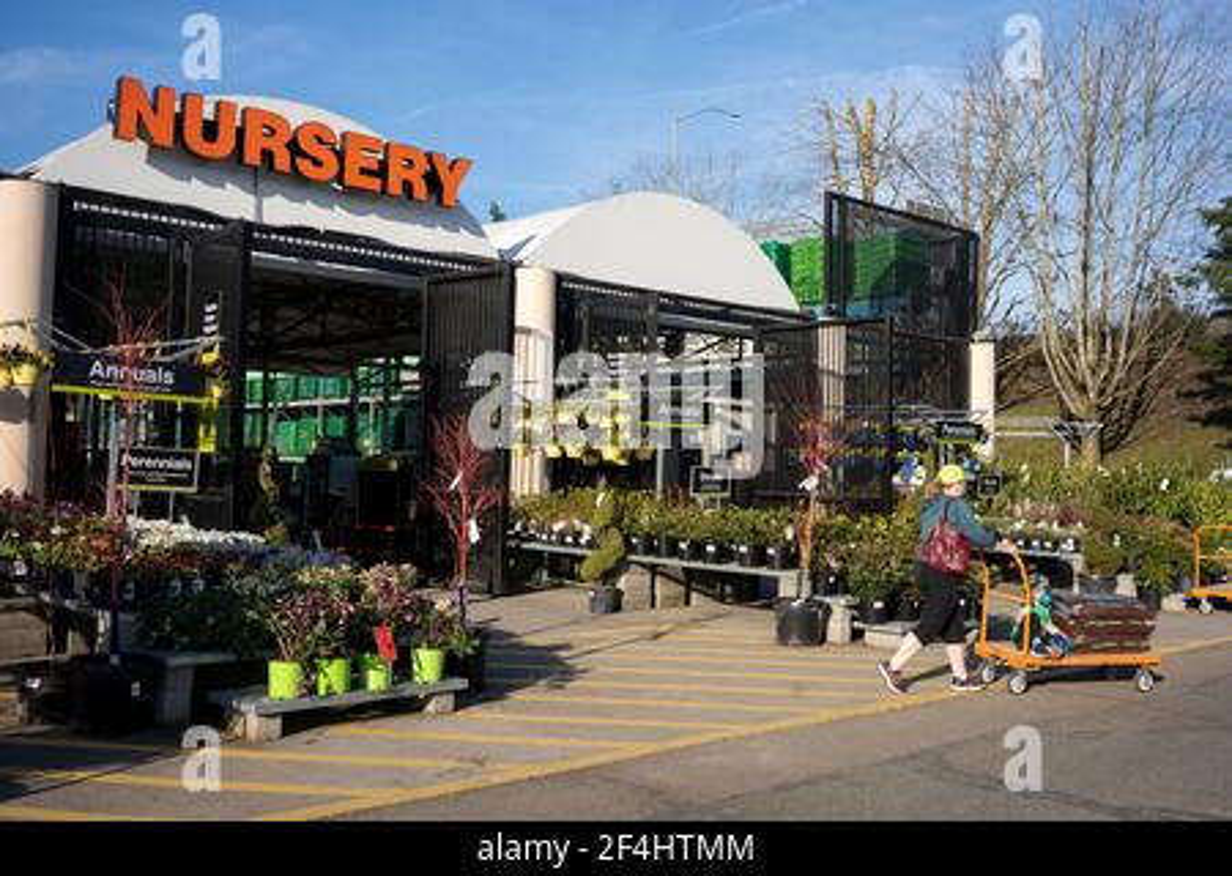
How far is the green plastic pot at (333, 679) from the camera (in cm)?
839.1
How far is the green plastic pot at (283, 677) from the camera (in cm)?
815.6
